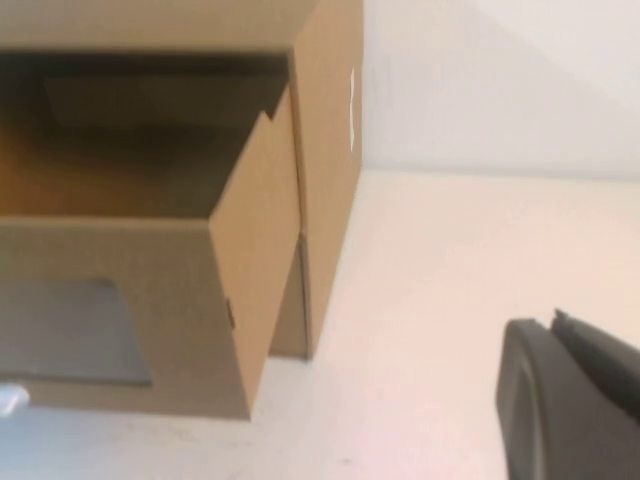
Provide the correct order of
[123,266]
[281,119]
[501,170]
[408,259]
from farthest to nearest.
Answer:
1. [501,170]
2. [408,259]
3. [281,119]
4. [123,266]

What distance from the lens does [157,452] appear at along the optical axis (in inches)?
18.59

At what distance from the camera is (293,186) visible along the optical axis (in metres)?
0.39

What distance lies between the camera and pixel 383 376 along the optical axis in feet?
1.70

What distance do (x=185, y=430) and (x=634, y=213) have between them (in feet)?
1.75

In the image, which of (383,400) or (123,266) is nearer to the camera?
(123,266)

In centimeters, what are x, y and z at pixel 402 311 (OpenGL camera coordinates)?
(8.7, -6.3, -58.0)

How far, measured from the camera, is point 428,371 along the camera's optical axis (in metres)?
0.52

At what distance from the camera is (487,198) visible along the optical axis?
0.72 metres

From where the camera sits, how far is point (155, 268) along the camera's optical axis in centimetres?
23.8

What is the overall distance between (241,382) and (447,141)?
53.9 cm

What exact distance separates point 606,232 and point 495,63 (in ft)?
0.72

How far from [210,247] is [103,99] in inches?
12.23

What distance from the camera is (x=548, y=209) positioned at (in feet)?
2.28

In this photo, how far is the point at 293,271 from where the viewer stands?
0.48m

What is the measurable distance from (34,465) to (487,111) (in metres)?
0.58

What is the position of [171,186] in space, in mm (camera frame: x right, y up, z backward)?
(-108, 46, -467)

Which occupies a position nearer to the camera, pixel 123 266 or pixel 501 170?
pixel 123 266

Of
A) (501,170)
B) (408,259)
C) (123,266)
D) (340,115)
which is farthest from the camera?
(501,170)

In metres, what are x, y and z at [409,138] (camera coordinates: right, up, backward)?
(0.120, 0.134, -0.749)

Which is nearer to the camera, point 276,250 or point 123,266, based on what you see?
point 123,266

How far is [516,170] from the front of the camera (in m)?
0.75

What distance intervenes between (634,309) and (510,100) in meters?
0.27
